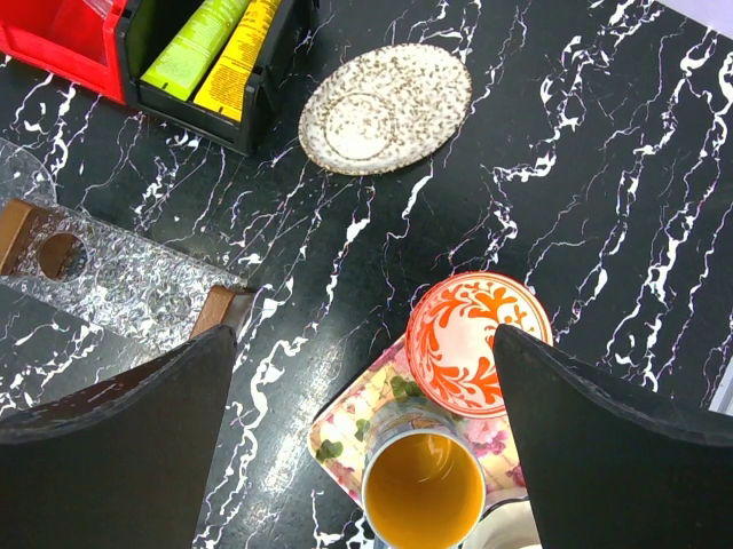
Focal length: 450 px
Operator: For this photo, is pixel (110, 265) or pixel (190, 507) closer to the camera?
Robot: pixel (190, 507)
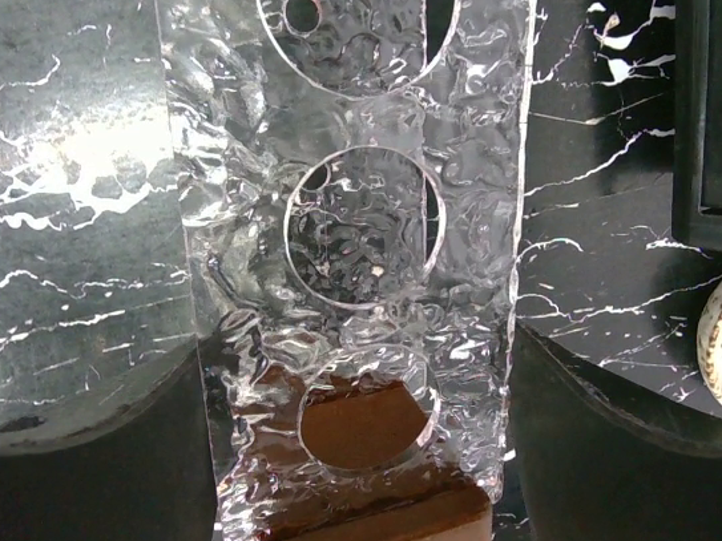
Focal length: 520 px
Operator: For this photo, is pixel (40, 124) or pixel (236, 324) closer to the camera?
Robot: pixel (236, 324)
